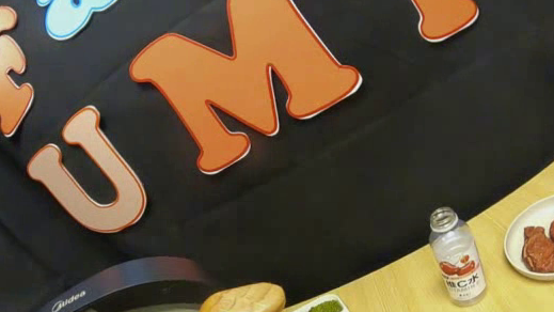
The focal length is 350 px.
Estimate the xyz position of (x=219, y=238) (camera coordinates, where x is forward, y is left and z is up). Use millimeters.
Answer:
(718, 123, -206)

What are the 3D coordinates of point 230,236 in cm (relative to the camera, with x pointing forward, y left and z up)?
(71.6, 9.9, -19.8)

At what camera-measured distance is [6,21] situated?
1.966 feet

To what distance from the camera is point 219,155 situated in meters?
0.661

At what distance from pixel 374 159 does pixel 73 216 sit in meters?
0.730

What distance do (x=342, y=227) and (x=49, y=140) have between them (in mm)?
708

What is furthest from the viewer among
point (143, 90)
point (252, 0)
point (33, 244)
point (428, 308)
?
point (33, 244)

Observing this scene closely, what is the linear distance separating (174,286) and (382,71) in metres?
0.552

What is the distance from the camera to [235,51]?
0.604 metres

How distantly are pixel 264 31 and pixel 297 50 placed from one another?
73 millimetres

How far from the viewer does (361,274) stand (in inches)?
28.25

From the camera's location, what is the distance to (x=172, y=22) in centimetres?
59.6

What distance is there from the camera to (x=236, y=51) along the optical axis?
1.981 feet

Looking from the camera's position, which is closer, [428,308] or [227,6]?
[428,308]

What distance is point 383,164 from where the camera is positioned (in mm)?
648

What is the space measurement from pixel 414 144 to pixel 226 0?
47.4cm

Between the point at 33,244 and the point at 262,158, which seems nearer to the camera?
the point at 262,158

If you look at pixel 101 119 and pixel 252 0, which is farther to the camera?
pixel 101 119

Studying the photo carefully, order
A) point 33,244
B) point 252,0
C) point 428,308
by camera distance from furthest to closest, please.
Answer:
point 33,244
point 252,0
point 428,308

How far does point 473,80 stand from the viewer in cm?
59.2

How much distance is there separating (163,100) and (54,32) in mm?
343

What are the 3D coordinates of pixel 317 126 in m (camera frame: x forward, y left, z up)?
(0.637, -0.077, 0.062)

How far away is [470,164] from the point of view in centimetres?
63.6
